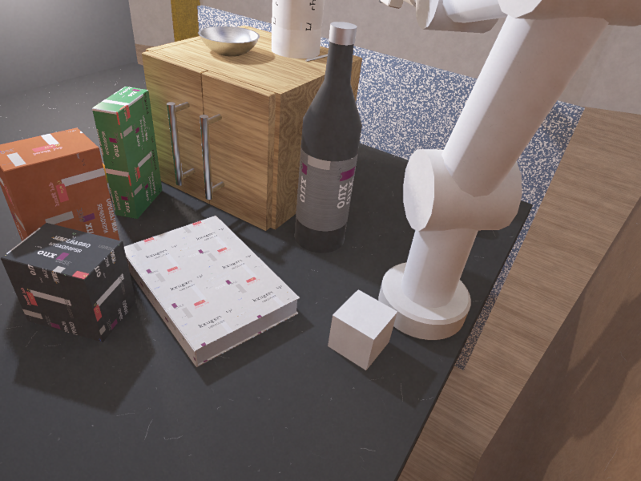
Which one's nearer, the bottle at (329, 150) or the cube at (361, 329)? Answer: Should be the cube.
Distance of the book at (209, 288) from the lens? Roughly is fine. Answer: The depth is 56cm.
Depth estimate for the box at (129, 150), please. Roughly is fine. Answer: It's about 64cm away.
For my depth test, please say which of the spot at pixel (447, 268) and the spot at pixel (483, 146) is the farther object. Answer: Farther: the spot at pixel (447, 268)
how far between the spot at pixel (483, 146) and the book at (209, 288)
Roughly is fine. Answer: Just about 35cm.
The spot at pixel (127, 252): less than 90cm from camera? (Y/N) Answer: Y
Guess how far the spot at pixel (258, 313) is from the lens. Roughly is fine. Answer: 53cm, roughly.
